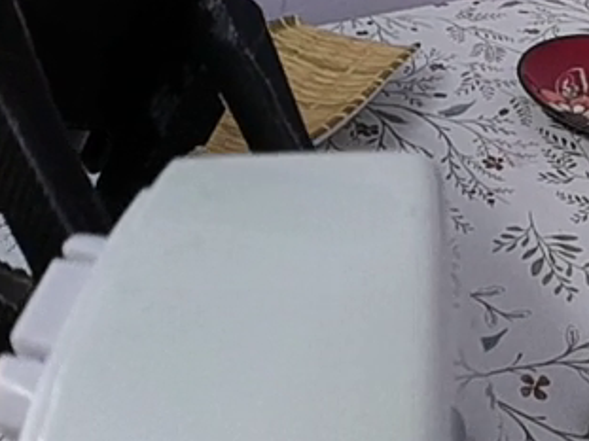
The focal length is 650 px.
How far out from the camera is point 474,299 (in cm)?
29.9

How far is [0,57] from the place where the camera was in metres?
0.073

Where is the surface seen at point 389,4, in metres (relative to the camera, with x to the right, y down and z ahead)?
(0.099, -0.230, 0.655)

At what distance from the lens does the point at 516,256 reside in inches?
12.49

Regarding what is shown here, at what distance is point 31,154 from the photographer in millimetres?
70

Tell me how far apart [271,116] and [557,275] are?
22.7cm

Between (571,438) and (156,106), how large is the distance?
202 mm

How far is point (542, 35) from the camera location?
521 millimetres

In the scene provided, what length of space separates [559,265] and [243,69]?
23.6 cm

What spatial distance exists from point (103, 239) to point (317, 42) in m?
0.453

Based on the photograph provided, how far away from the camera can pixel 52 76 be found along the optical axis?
5.07 inches

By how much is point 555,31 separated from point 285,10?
268 mm

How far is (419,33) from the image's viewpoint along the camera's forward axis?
548 mm

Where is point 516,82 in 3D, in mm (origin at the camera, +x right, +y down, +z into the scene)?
(167, -104, 460)

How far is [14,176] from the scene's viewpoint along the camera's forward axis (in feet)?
0.232

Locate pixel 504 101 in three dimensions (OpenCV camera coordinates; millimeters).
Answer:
(150, -85, 441)

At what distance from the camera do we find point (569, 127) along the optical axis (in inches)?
15.79
